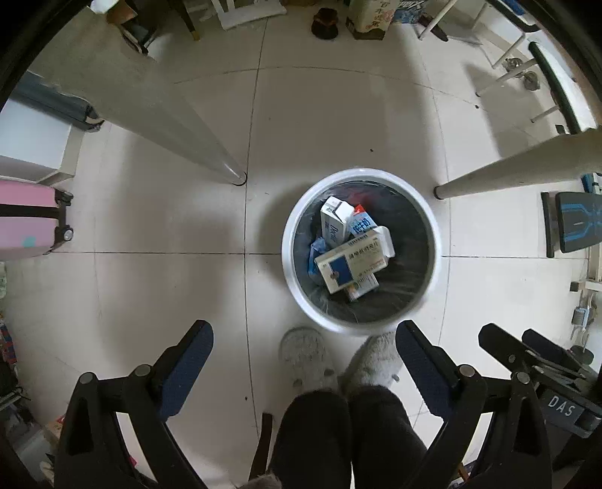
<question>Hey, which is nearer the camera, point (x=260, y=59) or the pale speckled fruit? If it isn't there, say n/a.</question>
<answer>n/a</answer>
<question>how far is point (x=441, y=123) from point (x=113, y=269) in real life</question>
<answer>1.167 m</answer>
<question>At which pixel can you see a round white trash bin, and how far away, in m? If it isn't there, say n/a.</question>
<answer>(x=433, y=241), 0.319 m</answer>
